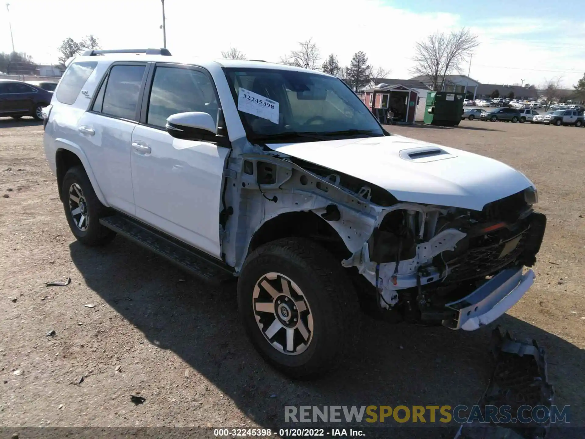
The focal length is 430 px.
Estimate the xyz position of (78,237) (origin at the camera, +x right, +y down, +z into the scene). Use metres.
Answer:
(-2.44, 0.20, 4.87)

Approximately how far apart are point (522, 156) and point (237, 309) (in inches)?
533

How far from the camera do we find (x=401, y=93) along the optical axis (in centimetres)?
3055

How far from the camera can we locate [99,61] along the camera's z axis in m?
4.55

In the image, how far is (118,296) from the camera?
3.87m

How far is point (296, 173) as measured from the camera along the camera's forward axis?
2666mm

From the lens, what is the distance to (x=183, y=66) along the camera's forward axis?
351 cm

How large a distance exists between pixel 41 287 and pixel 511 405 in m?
3.94

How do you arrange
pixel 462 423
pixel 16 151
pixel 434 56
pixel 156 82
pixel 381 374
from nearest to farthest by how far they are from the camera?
pixel 462 423, pixel 381 374, pixel 156 82, pixel 16 151, pixel 434 56

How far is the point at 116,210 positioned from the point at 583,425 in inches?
169

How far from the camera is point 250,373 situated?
2904 millimetres

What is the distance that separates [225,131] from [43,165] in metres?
8.08

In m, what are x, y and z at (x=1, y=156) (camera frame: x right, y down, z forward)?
(-6.94, -1.49, 10.18)

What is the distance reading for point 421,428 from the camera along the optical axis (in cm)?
253

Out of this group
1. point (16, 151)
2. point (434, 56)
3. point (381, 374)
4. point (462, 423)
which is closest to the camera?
point (462, 423)

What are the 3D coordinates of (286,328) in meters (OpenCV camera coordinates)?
(-0.04, 0.71, 2.80)

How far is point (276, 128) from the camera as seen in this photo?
10.5 feet

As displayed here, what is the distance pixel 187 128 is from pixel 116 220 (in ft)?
6.21

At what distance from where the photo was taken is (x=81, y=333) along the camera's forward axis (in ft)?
10.8

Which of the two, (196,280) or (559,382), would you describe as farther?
(196,280)

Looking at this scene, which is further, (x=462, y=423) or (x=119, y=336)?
(x=119, y=336)

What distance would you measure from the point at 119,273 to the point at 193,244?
136cm
